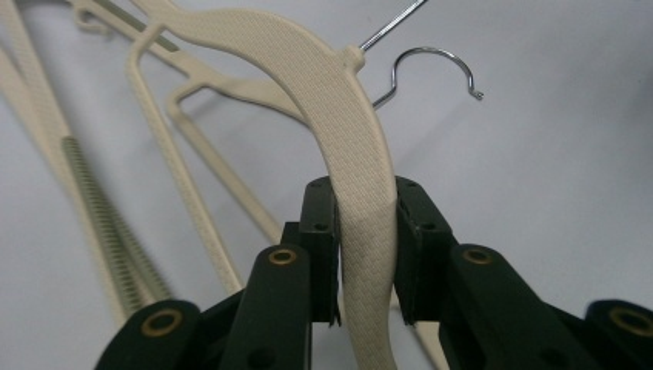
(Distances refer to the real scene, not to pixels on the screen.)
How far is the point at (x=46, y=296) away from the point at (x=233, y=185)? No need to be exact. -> 85 millimeters
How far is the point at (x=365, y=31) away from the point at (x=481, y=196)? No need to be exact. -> 122 millimeters
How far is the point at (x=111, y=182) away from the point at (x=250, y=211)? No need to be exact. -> 67 millimeters
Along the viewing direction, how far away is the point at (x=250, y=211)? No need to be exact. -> 152 millimeters
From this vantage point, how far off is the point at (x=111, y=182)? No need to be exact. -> 155 millimeters
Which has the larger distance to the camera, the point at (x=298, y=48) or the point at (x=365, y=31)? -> the point at (x=365, y=31)
